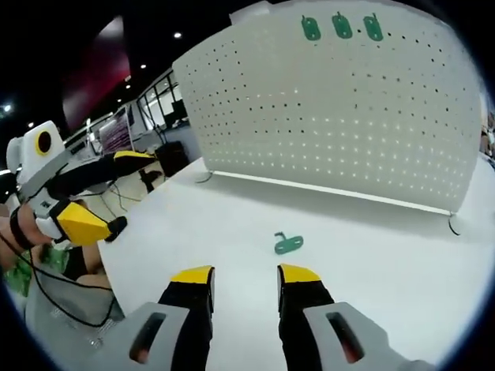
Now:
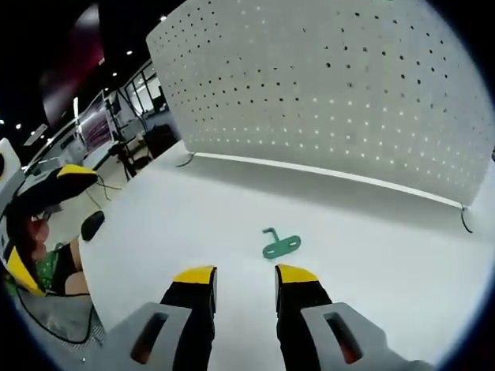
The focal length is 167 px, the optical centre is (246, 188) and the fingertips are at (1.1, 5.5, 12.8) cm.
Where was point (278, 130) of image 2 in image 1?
[286, 156]
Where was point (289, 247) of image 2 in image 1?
[294, 245]
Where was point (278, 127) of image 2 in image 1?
[286, 153]
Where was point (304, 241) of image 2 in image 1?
[307, 242]
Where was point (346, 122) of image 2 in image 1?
[341, 150]
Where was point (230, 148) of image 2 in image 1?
[246, 169]
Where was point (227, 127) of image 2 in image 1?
[244, 151]
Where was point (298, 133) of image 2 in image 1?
[302, 159]
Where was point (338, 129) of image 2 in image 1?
[336, 155]
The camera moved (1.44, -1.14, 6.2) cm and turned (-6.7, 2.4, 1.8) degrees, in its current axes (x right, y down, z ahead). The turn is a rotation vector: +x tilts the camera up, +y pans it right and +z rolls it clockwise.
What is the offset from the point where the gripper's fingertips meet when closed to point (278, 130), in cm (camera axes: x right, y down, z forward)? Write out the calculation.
Same point in image 1: (286, 156)
Lens distortion: small
With the camera's turn undone = (286, 156) rotated by (6.7, -2.4, -1.8) degrees = (278, 134)
Disparity in y = 134 - 130 = 4 px, too small to triangulate
Depth ≈ 26.2 cm
Right of the camera ≈ 5.3 cm
Down from the camera ≈ -9.7 cm
From the fingertips = (right, down, depth) - fingertips = (5.3, -9.7, 26.2) - (1.1, 5.5, 12.8) = (4.2, -15.2, 13.4) cm
Between the fingers? no
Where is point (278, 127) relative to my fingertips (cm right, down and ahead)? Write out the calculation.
Same point in image 1: (286, 153)
Lens distortion: small
With the camera's turn undone = (286, 153) rotated by (6.7, -2.4, -1.8) degrees = (278, 131)
Disparity in y = 131 - 127 = 4 px, too small to triangulate
Depth ≈ 25.7 cm
Right of the camera ≈ 5.3 cm
Down from the camera ≈ -10.1 cm
From the fingertips = (right, down, depth) - fingertips = (5.3, -10.1, 25.7) - (1.1, 5.5, 12.8) = (4.2, -15.6, 12.9) cm
Between the fingers? no
